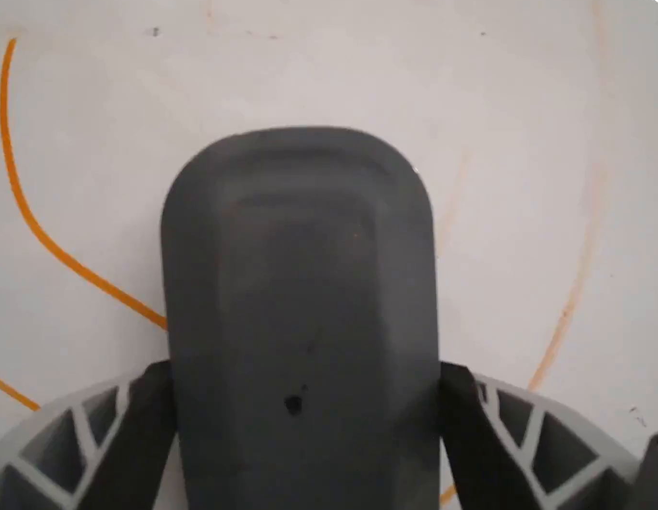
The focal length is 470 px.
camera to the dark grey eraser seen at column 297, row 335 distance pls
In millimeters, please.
About 92 millimeters.

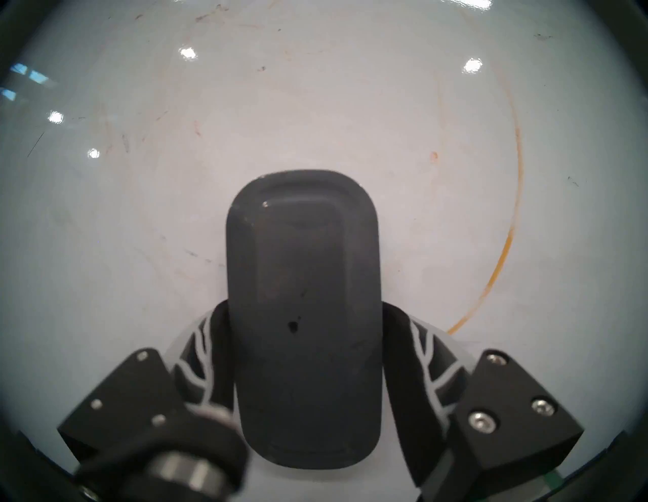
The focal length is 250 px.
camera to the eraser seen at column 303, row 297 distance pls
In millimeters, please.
About 90 millimeters.

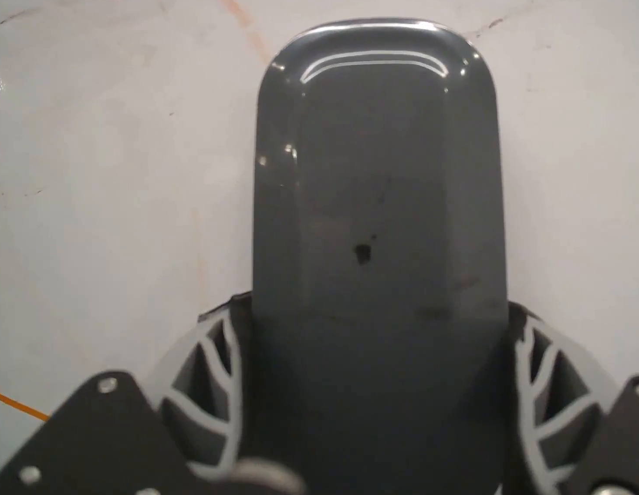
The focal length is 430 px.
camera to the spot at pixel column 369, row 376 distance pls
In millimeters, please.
About 101 millimeters.

